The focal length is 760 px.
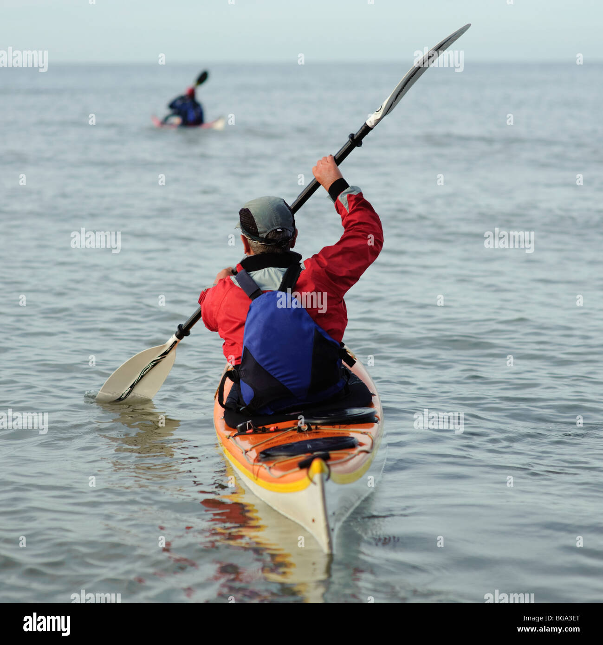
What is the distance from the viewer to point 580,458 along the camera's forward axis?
203 inches

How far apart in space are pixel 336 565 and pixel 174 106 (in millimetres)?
26934

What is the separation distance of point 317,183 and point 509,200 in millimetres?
11072

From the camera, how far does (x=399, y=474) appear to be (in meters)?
4.92

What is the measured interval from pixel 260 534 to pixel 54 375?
3.52m

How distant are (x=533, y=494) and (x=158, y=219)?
10695 millimetres

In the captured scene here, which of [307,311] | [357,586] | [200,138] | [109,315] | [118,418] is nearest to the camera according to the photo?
[357,586]

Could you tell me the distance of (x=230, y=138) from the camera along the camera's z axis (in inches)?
1083

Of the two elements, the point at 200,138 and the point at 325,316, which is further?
the point at 200,138

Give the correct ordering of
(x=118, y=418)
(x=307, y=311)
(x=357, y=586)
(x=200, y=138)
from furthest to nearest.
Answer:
(x=200, y=138), (x=118, y=418), (x=307, y=311), (x=357, y=586)

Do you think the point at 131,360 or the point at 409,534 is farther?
the point at 131,360

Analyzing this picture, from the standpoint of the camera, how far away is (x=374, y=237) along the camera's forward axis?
14.2 ft

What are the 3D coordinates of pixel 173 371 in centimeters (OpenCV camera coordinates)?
(-123, 47, 723)

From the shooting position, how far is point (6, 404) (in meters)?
6.18

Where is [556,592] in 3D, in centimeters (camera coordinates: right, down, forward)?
(121, 128, 358)

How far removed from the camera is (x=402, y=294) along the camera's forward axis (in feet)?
31.3

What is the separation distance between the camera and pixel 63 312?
8.72 m

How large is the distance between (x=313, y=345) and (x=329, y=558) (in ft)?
3.71

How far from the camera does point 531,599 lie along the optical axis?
3.56 metres

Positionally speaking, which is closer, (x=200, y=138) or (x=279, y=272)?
(x=279, y=272)

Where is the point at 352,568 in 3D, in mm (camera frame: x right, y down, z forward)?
(253, 1216, 3738)

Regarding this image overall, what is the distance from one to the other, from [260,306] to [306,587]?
1.48m

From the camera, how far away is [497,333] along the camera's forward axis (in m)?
8.09
